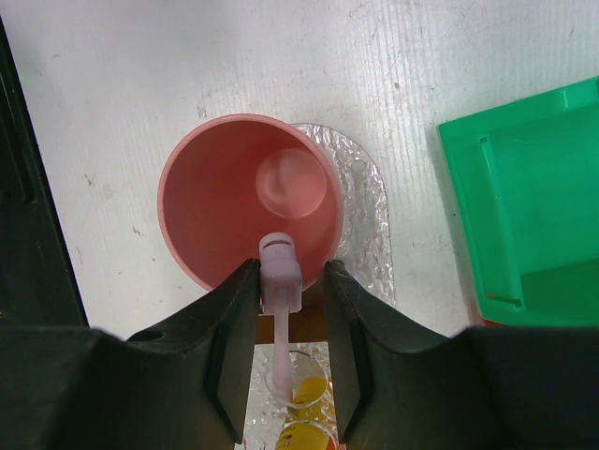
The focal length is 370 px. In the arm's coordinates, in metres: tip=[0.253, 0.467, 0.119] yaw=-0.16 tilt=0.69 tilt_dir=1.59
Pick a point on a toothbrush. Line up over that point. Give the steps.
Toothbrush: at (280, 281)
Where the gripper would land: (290, 270)
Error right in the picture: about -0.001 m
Error up in the picture: about 0.000 m
Picture right, in the arm's axes = (cos(yaw), sin(yaw)) = (cos(-0.16), sin(-0.16)) = (0.987, -0.159)
Picture up, in the arm's axes = (-sin(yaw), cos(yaw)) = (0.159, 0.987)
Move = error right * picture right + error up * picture up = -0.001 * (0.987, -0.159) + 0.000 * (0.159, 0.987) = (-0.001, 0.000) m
Goal = tip + move = (0.253, 0.467) + (-0.001, 0.000) = (0.252, 0.467) m
Distance to move = sqrt((-0.001)^2 + 0.000^2) = 0.001 m
Already lined up (within 0.02 m)? 0.001 < 0.02, so yes
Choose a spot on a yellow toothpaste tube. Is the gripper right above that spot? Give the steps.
Yellow toothpaste tube: at (307, 394)
Where the gripper would land: (290, 270)
Error right in the picture: about -0.001 m
Error up in the picture: about -0.107 m
Picture right, in the arm's axes = (cos(yaw), sin(yaw)) = (cos(-0.16), sin(-0.16)) = (0.987, -0.159)
Picture up, in the arm's axes = (-sin(yaw), cos(yaw)) = (0.159, 0.987)
Move = error right * picture right + error up * picture up = -0.001 * (0.987, -0.159) + (-0.107) * (0.159, 0.987) = (-0.018, -0.105) m
Goal = tip + move = (0.253, 0.467) + (-0.018, -0.105) = (0.235, 0.362) m
Distance to move = sqrt((-0.018)^2 + (-0.105)^2) = 0.107 m
Lined up (within 0.02 m)? 0.107 >= 0.02, so no
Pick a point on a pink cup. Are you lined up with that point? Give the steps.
Pink cup: at (206, 187)
Where the gripper would land: (290, 270)
Error right in the picture: about -0.047 m
Error up in the picture: about 0.029 m
Picture right, in the arm's axes = (cos(yaw), sin(yaw)) = (cos(-0.16), sin(-0.16)) = (0.987, -0.159)
Picture up, in the arm's axes = (-sin(yaw), cos(yaw)) = (0.159, 0.987)
Move = error right * picture right + error up * picture up = -0.047 * (0.987, -0.159) + 0.029 * (0.159, 0.987) = (-0.042, 0.036) m
Goal = tip + move = (0.253, 0.467) + (-0.042, 0.036) = (0.211, 0.503) m
Distance to move = sqrt((-0.042)^2 + 0.036^2) = 0.055 m
Lined up (within 0.02 m)? 0.055 >= 0.02, so no
